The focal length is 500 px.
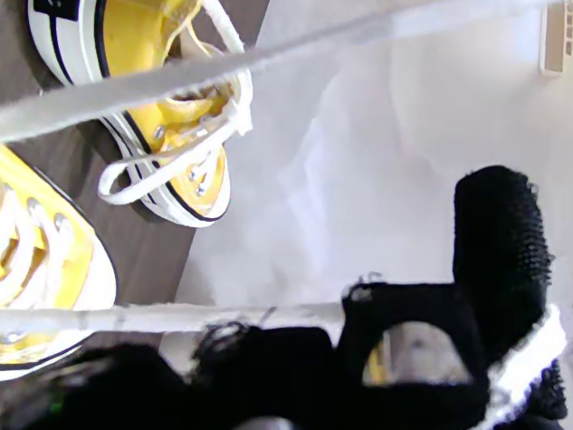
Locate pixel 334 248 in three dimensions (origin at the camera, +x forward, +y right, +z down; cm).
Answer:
(50.3, 5.1, 3.5)

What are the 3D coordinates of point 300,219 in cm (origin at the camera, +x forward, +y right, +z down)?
(51.2, 1.6, 0.6)

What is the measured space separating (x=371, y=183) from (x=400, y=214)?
45 mm

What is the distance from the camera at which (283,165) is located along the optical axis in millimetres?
531

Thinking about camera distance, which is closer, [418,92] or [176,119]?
[176,119]

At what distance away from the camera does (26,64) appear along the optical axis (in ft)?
0.78

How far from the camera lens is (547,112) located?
565mm

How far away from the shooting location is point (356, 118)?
544mm

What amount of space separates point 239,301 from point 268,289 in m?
0.03

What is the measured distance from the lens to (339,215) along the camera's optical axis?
0.51m

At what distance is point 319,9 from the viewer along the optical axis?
582mm

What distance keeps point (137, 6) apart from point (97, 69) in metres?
0.03

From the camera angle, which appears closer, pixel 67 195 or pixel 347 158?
pixel 67 195

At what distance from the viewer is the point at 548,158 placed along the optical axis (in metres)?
0.55

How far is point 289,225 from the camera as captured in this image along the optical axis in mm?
509

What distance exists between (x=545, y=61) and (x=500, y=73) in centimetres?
6.4

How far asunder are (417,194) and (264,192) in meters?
0.16

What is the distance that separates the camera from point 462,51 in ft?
1.89

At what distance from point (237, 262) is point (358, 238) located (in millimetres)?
125

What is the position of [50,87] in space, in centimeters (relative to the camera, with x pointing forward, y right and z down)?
(25.5, -11.0, -5.9)

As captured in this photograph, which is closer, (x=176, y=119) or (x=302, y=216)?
(x=176, y=119)
